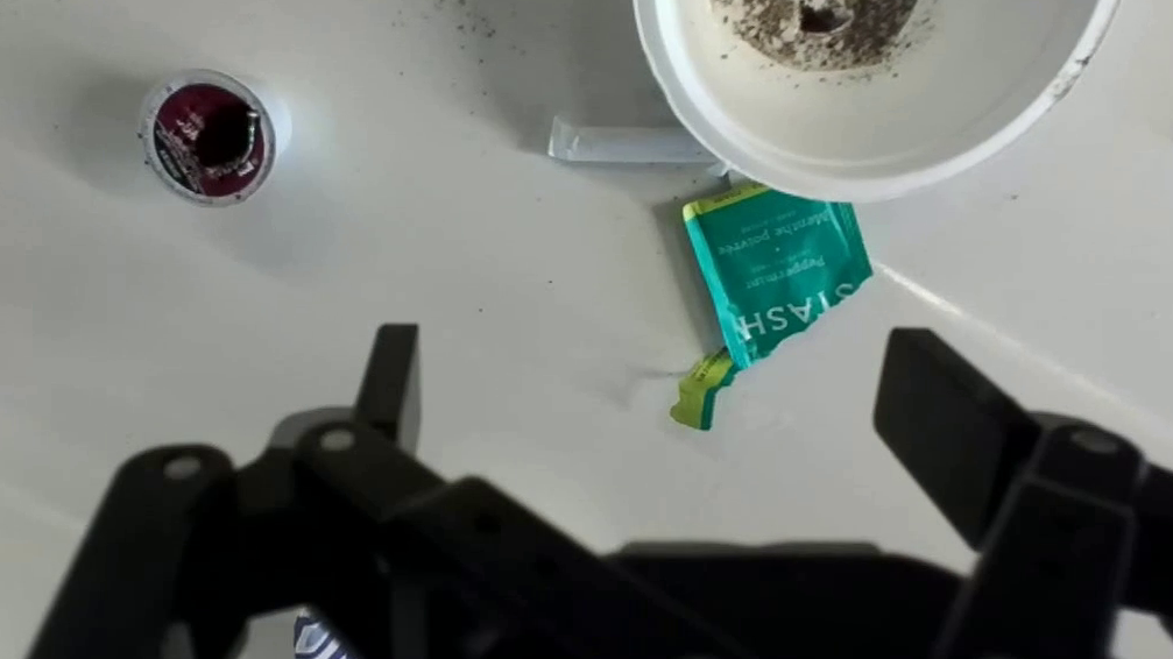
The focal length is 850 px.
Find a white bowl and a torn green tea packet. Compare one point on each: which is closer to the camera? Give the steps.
White bowl: at (1016, 7), depth ≈ 29.7 cm
Torn green tea packet: at (777, 263), depth ≈ 34.9 cm
Depths: 29.7 < 34.9
Closer: white bowl
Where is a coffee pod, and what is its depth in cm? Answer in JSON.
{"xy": [209, 140], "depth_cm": 31.0}
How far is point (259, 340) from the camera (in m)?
0.380
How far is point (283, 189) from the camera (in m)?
0.358
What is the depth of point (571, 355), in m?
0.374
